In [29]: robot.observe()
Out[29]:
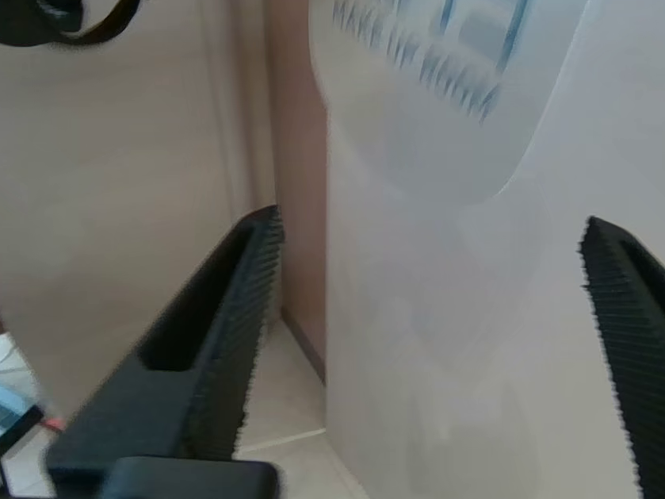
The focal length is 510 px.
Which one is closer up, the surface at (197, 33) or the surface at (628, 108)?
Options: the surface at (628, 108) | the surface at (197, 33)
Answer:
the surface at (628, 108)
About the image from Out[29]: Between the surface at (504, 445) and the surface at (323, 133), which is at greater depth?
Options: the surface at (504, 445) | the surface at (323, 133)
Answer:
the surface at (323, 133)
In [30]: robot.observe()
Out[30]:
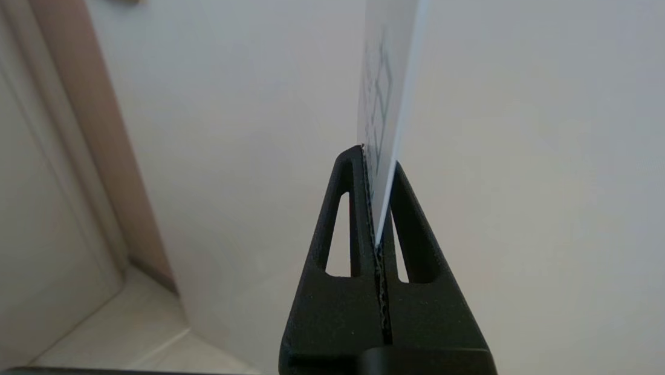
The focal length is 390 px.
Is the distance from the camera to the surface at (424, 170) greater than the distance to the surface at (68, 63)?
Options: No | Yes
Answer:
No
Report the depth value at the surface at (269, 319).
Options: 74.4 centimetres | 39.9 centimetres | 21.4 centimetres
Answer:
74.4 centimetres
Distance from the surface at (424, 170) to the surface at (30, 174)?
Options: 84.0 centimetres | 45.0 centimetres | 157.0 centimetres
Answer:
84.0 centimetres
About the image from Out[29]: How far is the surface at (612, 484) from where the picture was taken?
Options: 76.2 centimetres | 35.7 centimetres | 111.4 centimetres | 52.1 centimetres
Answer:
35.7 centimetres
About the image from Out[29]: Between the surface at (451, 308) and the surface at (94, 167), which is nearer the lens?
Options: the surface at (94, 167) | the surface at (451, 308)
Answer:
the surface at (451, 308)
